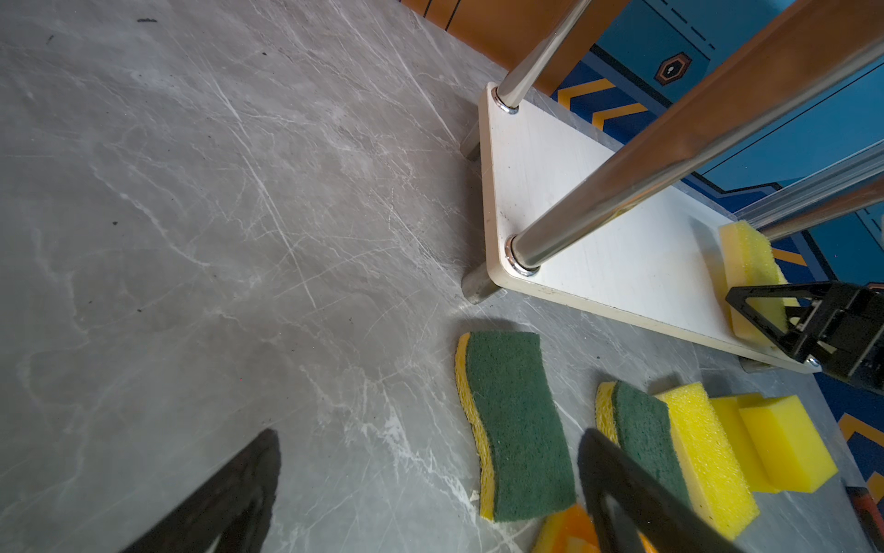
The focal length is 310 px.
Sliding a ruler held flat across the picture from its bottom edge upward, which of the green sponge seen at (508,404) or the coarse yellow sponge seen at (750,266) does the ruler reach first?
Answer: the green sponge
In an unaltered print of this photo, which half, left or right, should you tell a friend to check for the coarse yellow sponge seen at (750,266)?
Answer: right
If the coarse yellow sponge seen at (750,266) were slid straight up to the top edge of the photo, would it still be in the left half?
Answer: no
